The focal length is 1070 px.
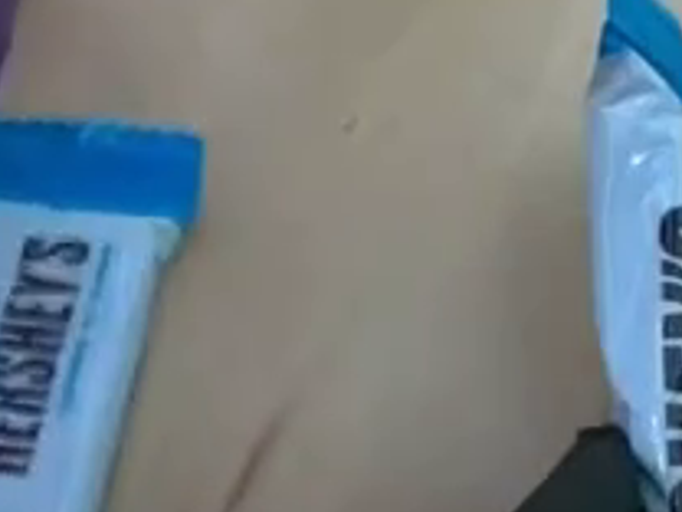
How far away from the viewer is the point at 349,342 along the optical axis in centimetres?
14.4

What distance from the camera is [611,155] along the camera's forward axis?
10.8 centimetres

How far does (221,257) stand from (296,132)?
0.84 inches

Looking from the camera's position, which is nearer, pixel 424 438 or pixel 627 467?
pixel 627 467

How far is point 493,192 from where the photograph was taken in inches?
5.88

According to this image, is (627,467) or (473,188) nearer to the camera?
(627,467)

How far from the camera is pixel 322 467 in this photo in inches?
5.42

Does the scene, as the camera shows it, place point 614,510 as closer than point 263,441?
Yes

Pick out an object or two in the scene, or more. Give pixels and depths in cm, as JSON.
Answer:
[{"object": "blue-and-white candy bar", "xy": [680, 300], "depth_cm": 9.9}]

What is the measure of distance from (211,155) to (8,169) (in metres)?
0.026

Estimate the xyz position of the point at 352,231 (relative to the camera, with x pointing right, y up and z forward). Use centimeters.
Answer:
(0.2, 0.3, 15.0)

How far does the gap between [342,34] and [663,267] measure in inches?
3.05

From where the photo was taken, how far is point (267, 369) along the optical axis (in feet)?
0.471

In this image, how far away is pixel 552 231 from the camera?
0.146m

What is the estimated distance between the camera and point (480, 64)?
15.8 centimetres

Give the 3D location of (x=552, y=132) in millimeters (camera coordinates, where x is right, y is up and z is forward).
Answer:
(31, 18, 152)

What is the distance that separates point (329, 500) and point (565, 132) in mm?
61

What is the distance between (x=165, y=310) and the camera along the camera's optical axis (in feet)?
0.486
